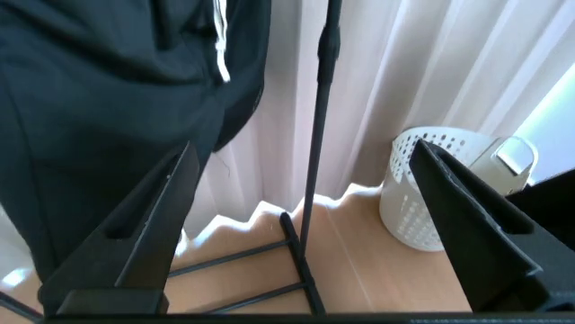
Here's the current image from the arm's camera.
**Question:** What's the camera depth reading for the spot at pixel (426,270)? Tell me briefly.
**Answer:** The camera is 105.7 centimeters from the spot at pixel (426,270).

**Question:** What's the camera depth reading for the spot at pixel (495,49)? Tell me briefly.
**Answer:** The camera is 86.5 centimeters from the spot at pixel (495,49).

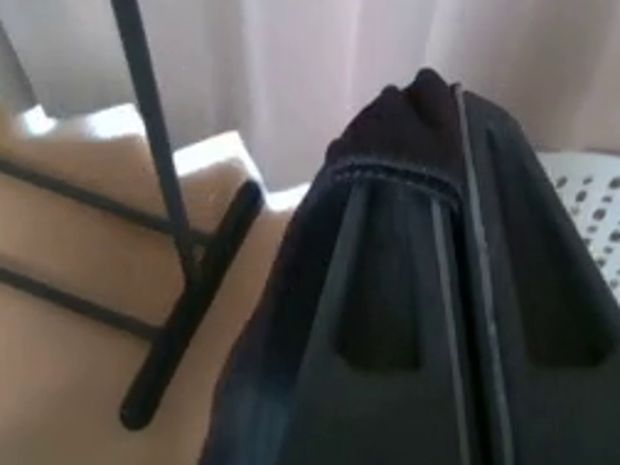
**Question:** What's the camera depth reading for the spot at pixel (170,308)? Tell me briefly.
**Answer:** The camera is 121.6 centimeters from the spot at pixel (170,308).

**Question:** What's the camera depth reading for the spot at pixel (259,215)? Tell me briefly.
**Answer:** The camera is 128.5 centimeters from the spot at pixel (259,215).

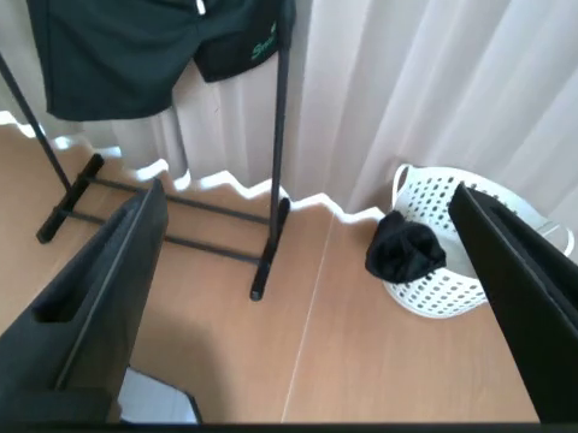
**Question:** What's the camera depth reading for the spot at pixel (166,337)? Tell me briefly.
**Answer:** The camera is 117.0 centimeters from the spot at pixel (166,337).

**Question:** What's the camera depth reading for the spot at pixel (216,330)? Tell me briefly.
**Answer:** The camera is 119.7 centimeters from the spot at pixel (216,330).

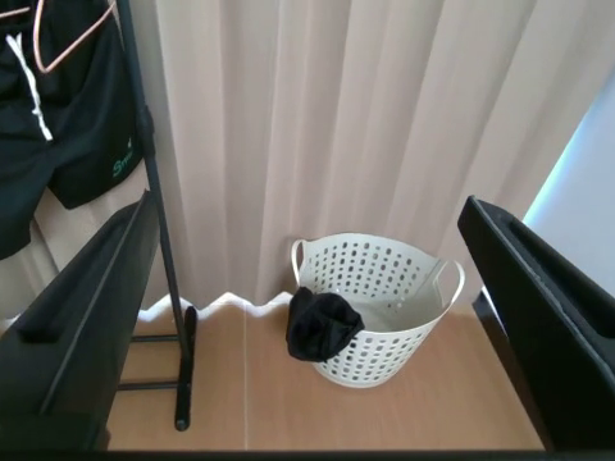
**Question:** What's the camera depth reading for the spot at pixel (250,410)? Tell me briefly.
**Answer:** The camera is 120.1 centimeters from the spot at pixel (250,410).

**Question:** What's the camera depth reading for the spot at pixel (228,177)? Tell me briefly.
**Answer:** The camera is 115.4 centimeters from the spot at pixel (228,177).

